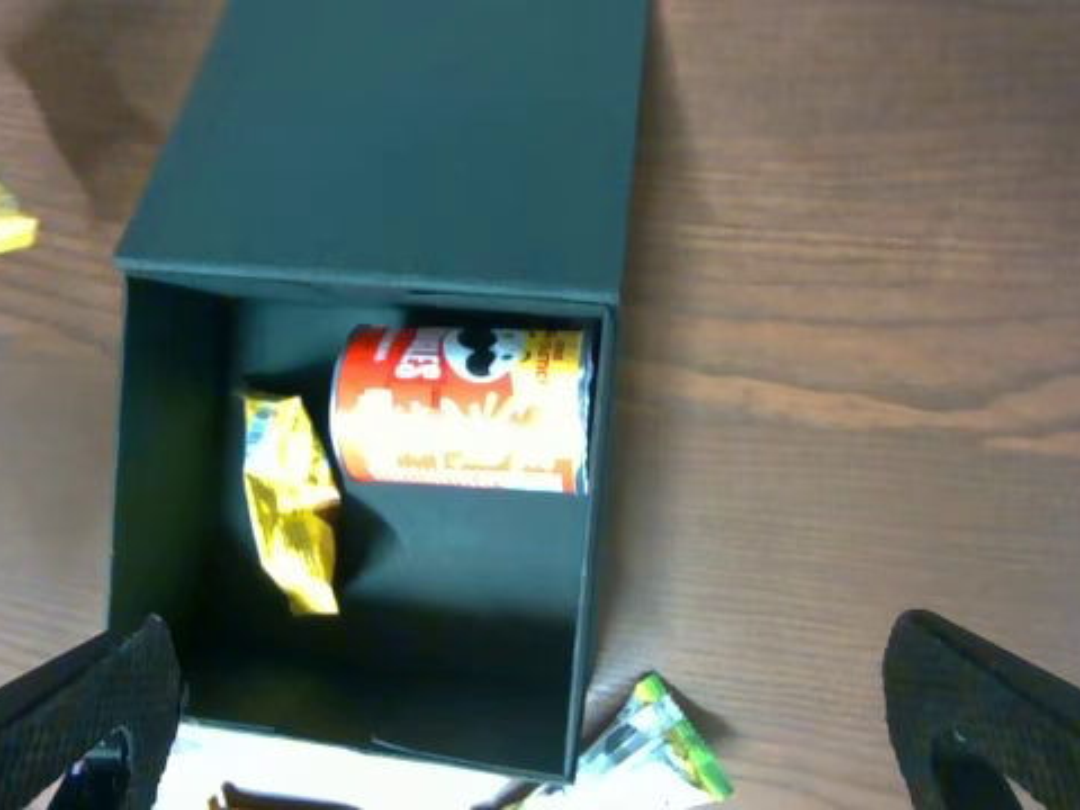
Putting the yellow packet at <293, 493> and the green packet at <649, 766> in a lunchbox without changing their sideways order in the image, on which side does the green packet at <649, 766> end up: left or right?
right

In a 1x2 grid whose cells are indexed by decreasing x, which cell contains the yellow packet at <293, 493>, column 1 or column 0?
column 1

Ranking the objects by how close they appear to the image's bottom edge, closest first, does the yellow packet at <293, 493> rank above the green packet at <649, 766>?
no

